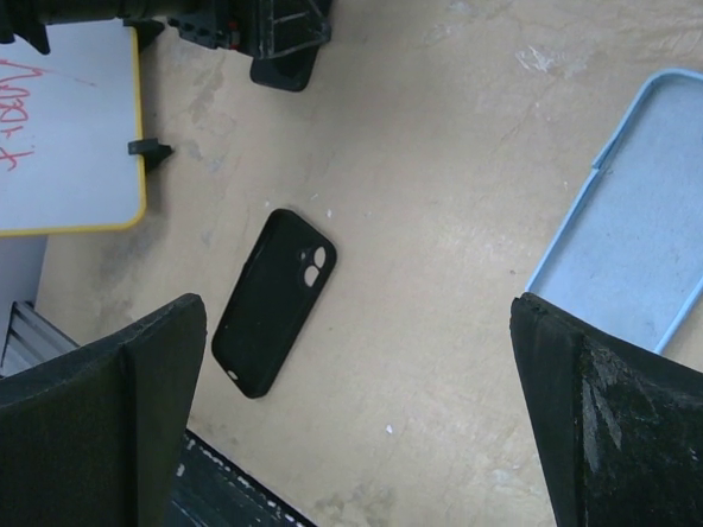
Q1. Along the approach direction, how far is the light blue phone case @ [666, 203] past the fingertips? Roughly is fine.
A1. ~0.10 meters.

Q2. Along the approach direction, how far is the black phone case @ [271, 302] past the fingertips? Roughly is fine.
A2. ~0.15 meters.

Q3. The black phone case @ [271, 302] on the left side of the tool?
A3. Yes.

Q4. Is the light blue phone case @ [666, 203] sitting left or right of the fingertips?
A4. Right.

